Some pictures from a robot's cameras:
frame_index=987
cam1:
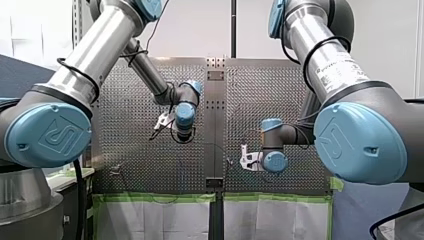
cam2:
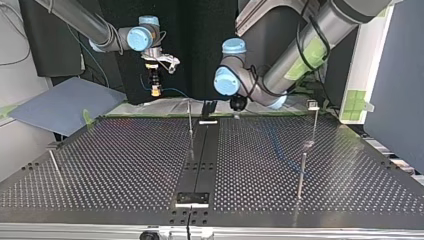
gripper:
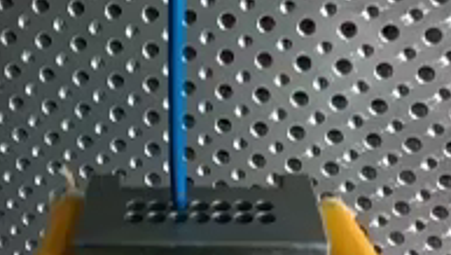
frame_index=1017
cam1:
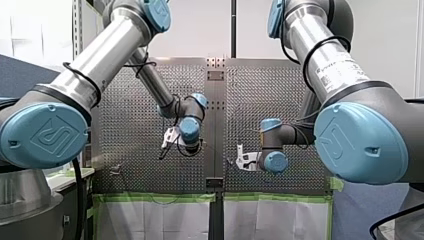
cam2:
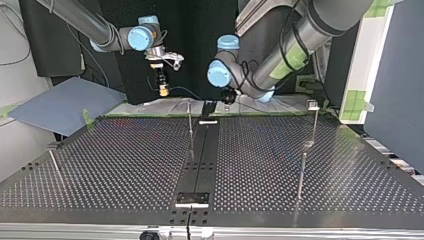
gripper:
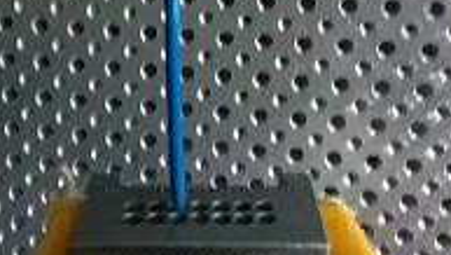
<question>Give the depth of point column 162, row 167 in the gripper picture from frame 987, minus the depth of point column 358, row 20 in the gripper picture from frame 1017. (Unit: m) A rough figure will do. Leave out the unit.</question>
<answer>0.06</answer>
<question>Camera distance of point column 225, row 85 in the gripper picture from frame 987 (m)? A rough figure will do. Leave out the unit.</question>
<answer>0.38</answer>
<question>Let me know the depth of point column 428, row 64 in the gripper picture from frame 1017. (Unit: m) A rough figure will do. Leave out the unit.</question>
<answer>0.35</answer>
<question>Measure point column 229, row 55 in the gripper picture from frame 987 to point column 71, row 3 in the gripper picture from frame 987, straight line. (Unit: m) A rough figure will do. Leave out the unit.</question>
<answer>0.09</answer>
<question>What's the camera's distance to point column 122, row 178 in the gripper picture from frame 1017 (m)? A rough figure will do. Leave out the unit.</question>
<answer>0.40</answer>
